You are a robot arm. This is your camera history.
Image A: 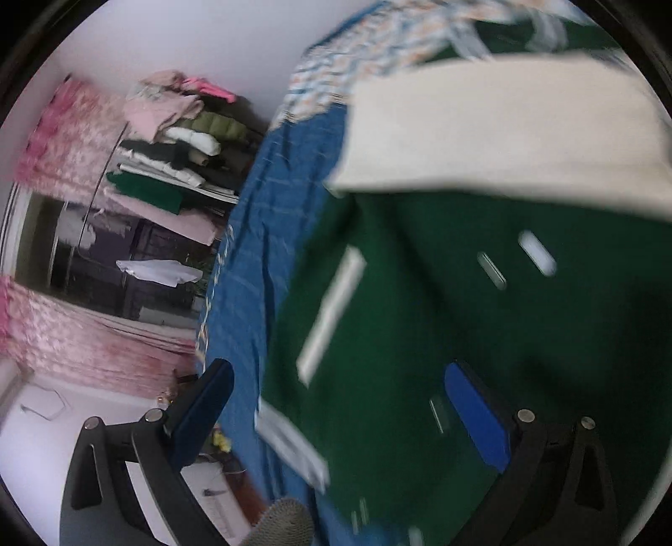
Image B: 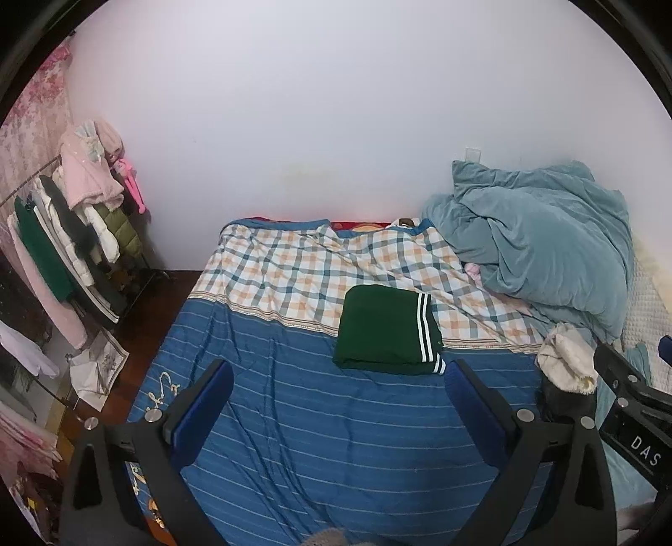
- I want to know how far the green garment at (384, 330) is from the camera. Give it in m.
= 0.785
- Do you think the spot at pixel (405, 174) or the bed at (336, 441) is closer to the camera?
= bed at (336, 441)
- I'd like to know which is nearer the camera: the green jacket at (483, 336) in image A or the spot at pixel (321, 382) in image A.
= green jacket at (483, 336) in image A
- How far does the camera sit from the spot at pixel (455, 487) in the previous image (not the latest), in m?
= 0.128
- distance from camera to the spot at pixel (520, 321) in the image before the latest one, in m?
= 0.142
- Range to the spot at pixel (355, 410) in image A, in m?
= 0.220
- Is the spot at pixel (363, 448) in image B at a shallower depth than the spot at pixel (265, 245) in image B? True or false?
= true
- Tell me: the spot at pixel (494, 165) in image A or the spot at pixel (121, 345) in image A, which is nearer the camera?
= spot at pixel (494, 165) in image A
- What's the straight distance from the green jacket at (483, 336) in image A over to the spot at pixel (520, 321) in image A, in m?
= 0.030
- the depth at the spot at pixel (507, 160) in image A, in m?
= 0.170
